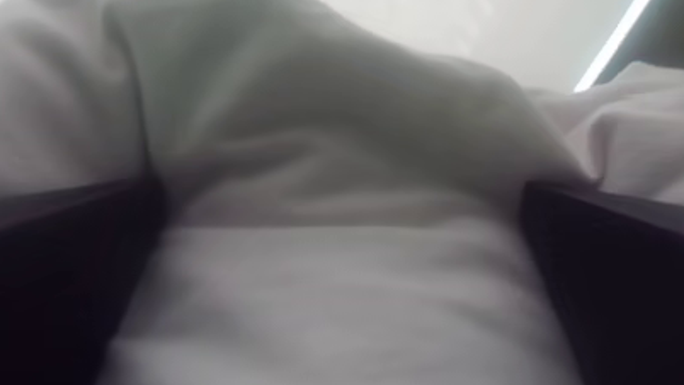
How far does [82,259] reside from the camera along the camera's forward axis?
0.081 meters

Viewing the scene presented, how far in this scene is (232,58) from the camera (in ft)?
0.343

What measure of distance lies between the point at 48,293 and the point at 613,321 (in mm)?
80

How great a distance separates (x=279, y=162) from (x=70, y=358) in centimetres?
5.0

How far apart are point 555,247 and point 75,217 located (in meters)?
0.076

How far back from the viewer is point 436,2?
20.36 inches

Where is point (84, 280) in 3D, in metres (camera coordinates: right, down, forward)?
(-0.038, 0.015, 0.082)

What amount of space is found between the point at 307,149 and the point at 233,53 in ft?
0.073

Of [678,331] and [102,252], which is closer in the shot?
[678,331]

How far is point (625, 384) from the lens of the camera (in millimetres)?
76

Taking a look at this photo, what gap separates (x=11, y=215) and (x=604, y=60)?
66.7cm

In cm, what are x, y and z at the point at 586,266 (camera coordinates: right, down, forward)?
(3.7, 1.3, 8.6)

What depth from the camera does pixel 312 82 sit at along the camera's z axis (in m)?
0.105

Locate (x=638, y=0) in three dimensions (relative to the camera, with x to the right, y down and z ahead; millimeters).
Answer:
(321, -190, 545)

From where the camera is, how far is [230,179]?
105 mm

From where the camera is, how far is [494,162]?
4.24 inches

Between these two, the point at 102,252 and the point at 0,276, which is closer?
the point at 0,276

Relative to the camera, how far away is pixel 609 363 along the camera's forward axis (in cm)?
8.0

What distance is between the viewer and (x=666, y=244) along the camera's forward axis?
6.6cm

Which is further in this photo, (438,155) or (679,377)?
(438,155)

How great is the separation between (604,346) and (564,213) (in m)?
0.024
